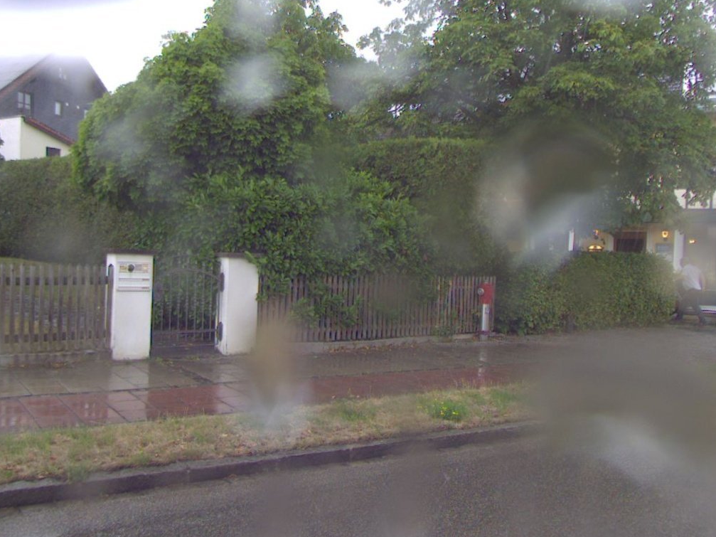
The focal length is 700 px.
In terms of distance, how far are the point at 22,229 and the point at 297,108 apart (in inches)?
570

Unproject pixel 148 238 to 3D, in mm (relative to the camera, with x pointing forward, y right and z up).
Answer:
(10102, -3115, 421)

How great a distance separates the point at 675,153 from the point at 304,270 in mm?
8474

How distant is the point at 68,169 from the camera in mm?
10756

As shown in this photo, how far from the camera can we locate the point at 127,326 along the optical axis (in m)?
8.41

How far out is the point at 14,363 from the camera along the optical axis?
7483mm

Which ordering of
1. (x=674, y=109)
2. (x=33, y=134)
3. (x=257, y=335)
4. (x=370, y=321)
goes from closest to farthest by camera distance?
(x=257, y=335)
(x=370, y=321)
(x=674, y=109)
(x=33, y=134)

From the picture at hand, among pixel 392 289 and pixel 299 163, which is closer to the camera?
pixel 299 163

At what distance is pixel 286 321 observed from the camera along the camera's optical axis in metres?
10.0

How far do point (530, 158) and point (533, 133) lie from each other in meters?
0.85

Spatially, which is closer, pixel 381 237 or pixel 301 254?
pixel 301 254

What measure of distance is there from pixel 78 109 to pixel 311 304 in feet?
14.2

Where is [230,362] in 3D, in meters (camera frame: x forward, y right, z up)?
(9.34, -1.74, -1.22)

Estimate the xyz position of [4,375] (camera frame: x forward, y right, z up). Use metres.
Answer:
(7.37, -3.90, -1.13)

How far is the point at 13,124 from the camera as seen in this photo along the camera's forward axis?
24.0m

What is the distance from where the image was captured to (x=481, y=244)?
12.7 m

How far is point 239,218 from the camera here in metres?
9.39

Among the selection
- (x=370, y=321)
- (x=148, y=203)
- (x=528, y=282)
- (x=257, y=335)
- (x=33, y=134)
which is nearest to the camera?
(x=257, y=335)

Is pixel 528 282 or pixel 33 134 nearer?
pixel 528 282

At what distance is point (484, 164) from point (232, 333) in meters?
5.48

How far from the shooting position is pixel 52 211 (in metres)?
19.6

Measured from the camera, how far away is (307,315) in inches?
404

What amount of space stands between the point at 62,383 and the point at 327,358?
3.88m
